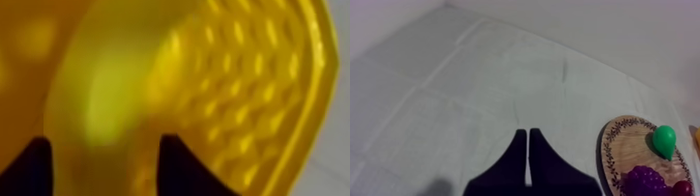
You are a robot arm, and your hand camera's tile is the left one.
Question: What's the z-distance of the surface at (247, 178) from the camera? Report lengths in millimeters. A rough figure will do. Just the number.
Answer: 192

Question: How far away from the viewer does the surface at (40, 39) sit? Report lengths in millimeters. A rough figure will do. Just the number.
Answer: 215

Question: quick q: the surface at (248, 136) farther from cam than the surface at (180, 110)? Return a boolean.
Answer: False

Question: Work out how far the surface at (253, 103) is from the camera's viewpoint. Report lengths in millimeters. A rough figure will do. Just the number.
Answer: 214

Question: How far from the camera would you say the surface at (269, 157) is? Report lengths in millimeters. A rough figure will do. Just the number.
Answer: 190

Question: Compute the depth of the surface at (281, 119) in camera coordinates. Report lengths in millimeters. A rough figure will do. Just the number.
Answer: 198

